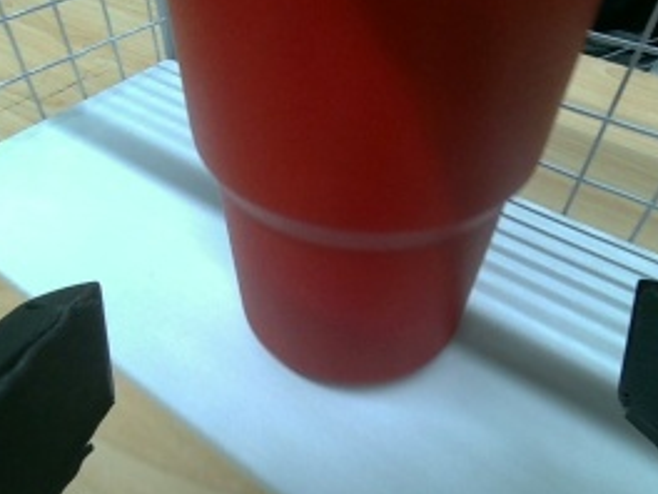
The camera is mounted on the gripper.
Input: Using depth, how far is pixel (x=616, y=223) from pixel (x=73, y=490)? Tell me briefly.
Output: approx 23.9 cm
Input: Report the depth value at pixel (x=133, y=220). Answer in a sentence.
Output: Pixel (x=133, y=220) sits about 21.9 cm away.
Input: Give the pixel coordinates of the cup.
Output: (x=375, y=185)
